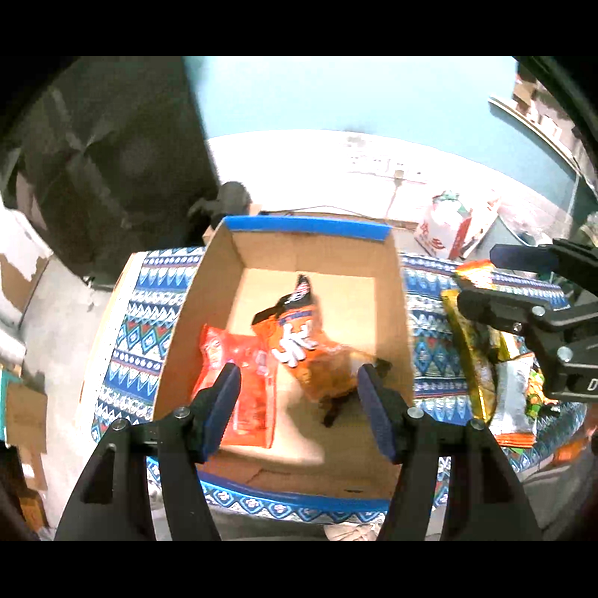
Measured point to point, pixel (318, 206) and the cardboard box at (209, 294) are 79.2 cm apart.
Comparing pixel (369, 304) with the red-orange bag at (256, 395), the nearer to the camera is the red-orange bag at (256, 395).
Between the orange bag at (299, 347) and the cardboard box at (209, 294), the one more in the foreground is the orange bag.
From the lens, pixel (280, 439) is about 24.9 cm away.
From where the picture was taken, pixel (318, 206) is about 92.0 cm away.
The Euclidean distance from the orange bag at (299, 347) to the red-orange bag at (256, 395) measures 8.8 cm.
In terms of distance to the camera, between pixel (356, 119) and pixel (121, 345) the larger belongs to pixel (356, 119).
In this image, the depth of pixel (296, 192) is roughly 86.2 cm.
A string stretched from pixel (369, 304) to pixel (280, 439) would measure 22.8 cm.
